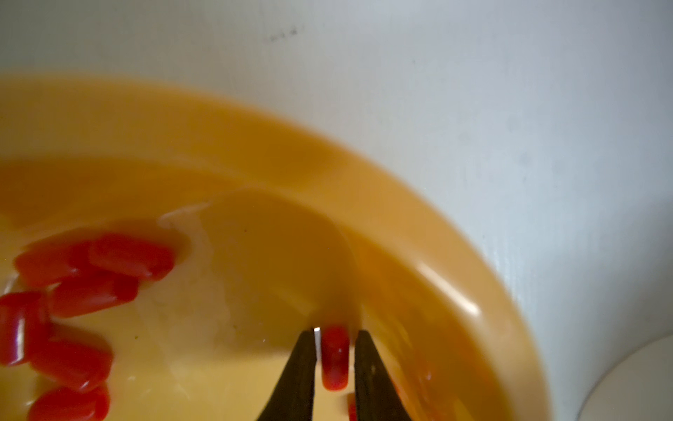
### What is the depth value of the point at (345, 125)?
8 cm

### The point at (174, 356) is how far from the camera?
9 cm

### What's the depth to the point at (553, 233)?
10 cm

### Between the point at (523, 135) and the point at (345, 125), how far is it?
7 cm

